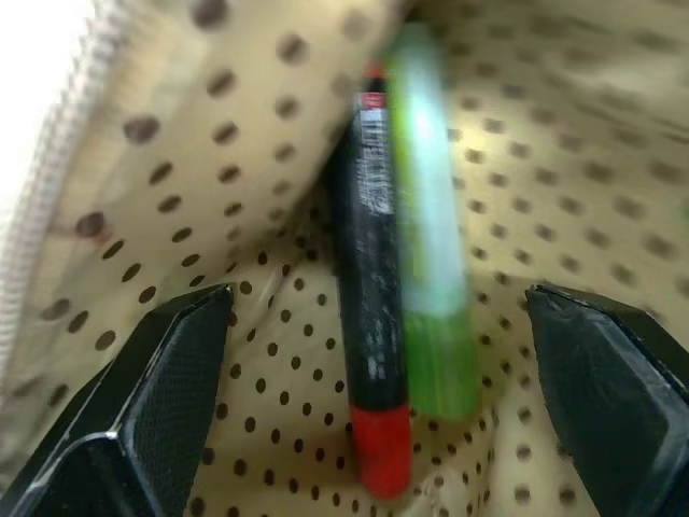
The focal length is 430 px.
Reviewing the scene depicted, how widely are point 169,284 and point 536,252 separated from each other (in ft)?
0.31

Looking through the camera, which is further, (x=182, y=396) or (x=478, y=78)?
(x=478, y=78)

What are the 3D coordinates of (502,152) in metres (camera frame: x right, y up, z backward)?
(0.044, 0.029, -0.114)

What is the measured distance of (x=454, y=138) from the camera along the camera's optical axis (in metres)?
0.12

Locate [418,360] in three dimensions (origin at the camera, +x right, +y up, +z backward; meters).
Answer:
(0.024, -0.030, -0.126)

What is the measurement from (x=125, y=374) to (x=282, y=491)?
0.220 feet

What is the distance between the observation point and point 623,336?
71 mm

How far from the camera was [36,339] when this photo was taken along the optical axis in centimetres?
7.1

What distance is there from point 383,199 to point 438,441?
7.9 centimetres

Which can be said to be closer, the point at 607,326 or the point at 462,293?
the point at 607,326

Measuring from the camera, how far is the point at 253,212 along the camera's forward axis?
95 mm

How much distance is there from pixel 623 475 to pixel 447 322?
0.06 metres

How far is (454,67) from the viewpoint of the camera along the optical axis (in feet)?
0.35

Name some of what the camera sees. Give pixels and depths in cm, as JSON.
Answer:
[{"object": "light green marker", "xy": [432, 280], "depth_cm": 12.2}]

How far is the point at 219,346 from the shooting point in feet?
0.29

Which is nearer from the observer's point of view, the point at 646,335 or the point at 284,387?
the point at 646,335

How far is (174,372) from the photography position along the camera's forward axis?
0.229ft

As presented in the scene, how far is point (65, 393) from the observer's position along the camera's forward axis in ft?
0.26
